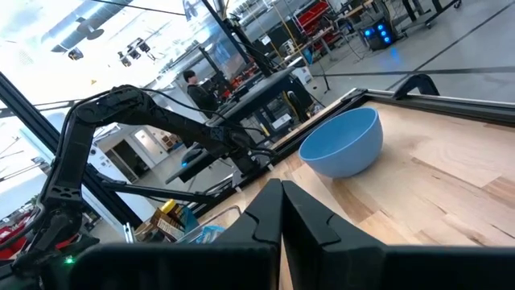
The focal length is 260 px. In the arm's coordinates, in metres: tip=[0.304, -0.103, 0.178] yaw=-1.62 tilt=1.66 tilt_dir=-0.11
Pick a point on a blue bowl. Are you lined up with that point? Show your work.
Blue bowl: at (349, 155)
Where the gripper would land if it went straight down: below the image
Gap right in the image ≈ 0.066 m
Gap up in the image ≈ 0.277 m
Image right, in the arm's axes = (cos(yaw), sin(yaw)) = (cos(-1.62), sin(-1.62)) = (-0.049, -0.999)
Image up, in the arm's axes = (-sin(yaw), cos(yaw)) = (0.999, -0.049)
Move = gap right × image right + gap up × image up = 0.066 × (-0.049, -0.999) + 0.277 × (0.999, -0.049) = (0.273, -0.080) m
New position = tip + move = (0.304, -0.103) + (0.273, -0.080) = (0.577, -0.183) m
Distance to move = √(0.273² + (-0.080)²) = 0.284 m
Lined up (within 0.02 m)? 0.284 ≥ 0.02, so no
